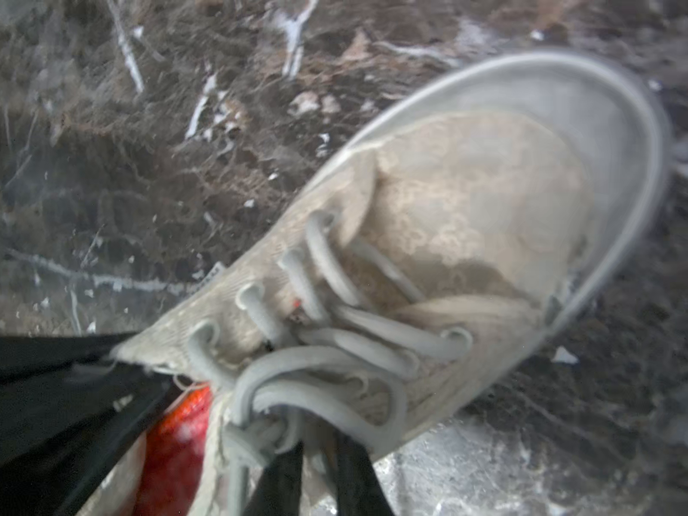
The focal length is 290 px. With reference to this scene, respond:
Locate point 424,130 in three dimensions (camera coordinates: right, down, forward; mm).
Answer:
(25, -37, 95)

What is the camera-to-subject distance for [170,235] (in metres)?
0.17

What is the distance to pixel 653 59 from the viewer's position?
0.415ft

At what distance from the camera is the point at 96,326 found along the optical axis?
184 mm

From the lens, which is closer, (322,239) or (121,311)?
(322,239)

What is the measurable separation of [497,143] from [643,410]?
11.1 centimetres

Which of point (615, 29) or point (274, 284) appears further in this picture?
point (615, 29)

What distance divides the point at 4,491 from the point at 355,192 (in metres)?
0.13

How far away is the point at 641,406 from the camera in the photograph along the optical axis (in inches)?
4.68

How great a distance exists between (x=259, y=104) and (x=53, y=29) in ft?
0.70

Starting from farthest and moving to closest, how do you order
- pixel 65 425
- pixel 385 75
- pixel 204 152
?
1. pixel 204 152
2. pixel 385 75
3. pixel 65 425

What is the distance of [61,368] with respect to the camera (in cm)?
7.5

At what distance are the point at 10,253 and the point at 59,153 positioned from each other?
0.297 ft

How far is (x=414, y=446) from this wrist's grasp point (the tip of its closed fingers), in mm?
64

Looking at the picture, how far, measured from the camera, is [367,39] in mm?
153

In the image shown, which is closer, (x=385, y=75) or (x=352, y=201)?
(x=352, y=201)

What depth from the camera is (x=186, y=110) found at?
17.8 cm

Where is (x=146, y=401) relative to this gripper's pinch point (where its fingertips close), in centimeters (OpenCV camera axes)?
(-6.0, -0.6, 0.1)

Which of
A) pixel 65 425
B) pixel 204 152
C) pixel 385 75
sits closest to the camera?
pixel 65 425

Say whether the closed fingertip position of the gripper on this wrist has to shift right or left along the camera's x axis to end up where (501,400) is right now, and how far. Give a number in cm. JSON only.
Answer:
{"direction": "right", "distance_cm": 7.5}

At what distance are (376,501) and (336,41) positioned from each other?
18.3 centimetres

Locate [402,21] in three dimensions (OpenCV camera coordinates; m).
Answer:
(0.028, -0.109, 0.150)

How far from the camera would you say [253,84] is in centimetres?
16.7

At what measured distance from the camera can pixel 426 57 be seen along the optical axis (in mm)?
146

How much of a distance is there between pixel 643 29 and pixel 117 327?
30.2 centimetres

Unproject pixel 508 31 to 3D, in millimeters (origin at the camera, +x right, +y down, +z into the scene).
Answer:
(72, -93, 139)

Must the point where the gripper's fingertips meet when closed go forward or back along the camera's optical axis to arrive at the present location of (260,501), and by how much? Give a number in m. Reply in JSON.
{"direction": "back", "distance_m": 0.034}
